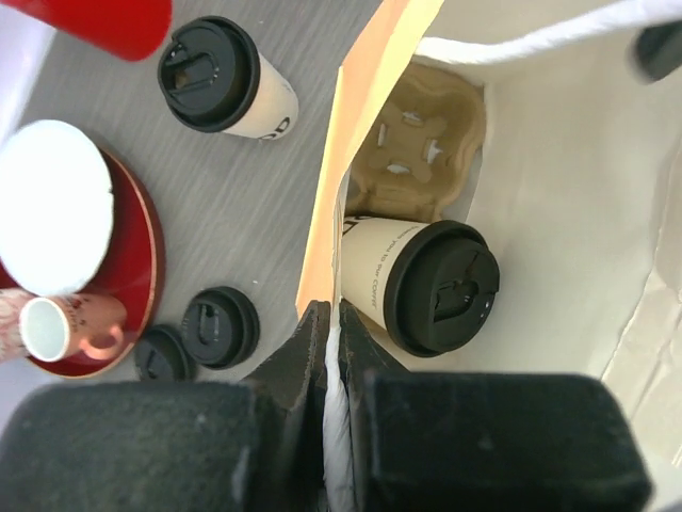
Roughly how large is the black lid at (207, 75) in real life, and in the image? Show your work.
Physical span ≈ 8.6 cm
Opposite edges: (184, 123), (234, 23)
Span in the image = √((234 − 184)² + (123 − 23)²) = 112 px
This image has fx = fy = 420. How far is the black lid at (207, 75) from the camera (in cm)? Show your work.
Depth = focal length × physical span / span in the image = 420 × 8.6 / 112 = 32.2 cm
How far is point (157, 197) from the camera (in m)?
0.49
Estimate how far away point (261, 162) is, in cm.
44.4
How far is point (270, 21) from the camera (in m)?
0.43
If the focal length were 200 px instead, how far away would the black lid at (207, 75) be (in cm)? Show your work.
Depth = focal length × physical span / span in the image = 200 × 8.6 / 112 = 15.4 cm
